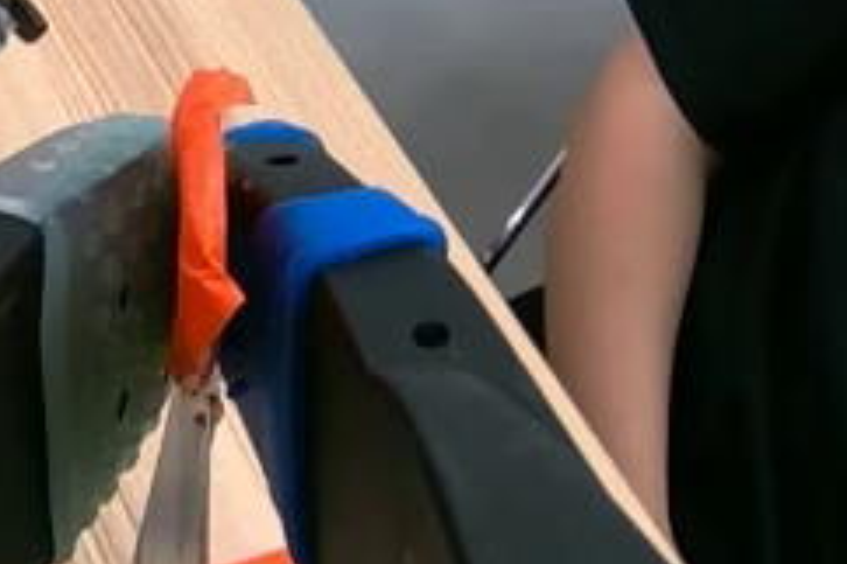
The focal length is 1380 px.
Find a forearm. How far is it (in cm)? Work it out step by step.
Location: (635, 183)
Edges: (549, 271), (685, 287)
Span in pixels = sqrt((685 - 549)^2 + (287 - 271)^2) = 137 px
Physical span: about 7.3 cm
Depth = focal length * physical span / span in pixels = 1380 * 7.3 / 137 = 73.5 cm
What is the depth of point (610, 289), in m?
0.74
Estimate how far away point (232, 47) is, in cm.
65.0
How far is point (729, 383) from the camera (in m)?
0.70
